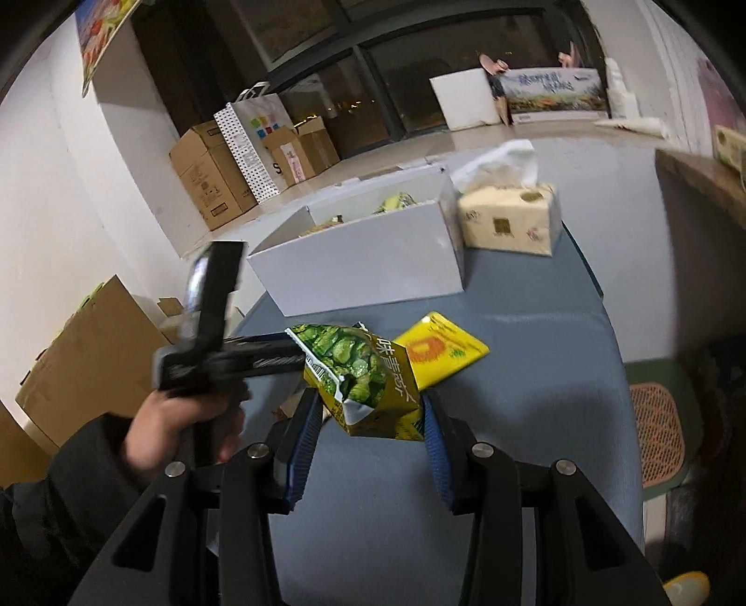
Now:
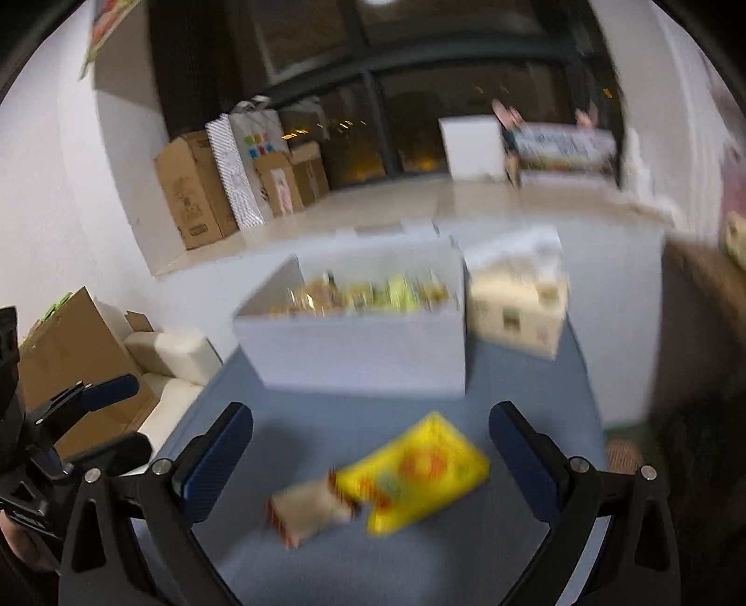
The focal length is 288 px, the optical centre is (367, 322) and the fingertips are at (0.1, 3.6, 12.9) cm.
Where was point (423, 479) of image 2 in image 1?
[422, 356]
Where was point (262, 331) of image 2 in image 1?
[273, 253]
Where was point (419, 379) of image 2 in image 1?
[417, 278]
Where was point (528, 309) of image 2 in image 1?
[514, 209]
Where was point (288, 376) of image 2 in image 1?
[303, 299]
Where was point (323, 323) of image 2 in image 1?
[324, 233]
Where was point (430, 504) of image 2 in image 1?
[428, 376]
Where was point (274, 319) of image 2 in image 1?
[283, 243]
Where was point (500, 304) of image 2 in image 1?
[488, 210]
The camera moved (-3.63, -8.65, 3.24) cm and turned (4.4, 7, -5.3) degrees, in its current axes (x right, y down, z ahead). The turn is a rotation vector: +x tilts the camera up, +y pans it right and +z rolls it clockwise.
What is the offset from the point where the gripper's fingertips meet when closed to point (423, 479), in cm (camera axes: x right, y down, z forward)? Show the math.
Match in image 1: (422, 356)
Lens distortion: too large to triangulate
Depth by eye ≈ 22.3 cm
Right of the camera ≈ 4.9 cm
Down from the camera ≈ 13.9 cm
From the fingertips = (right, down, depth) - fingertips = (4.9, 13.9, 22.3) - (0.1, 3.6, 12.9) = (4.8, 10.3, 9.4) cm
Between the fingers? no
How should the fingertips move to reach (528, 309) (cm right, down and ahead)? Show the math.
Match in image 1: (514, 209)
Lens distortion: too large to triangulate
Depth by eye ≈ 30.7 cm
Right of the camera ≈ 19.4 cm
Down from the camera ≈ -1.5 cm
From the fingertips = (right, down, depth) - fingertips = (19.4, -1.5, 30.7) - (0.1, 3.6, 12.9) = (19.3, -5.1, 17.8) cm
Between the fingers? no
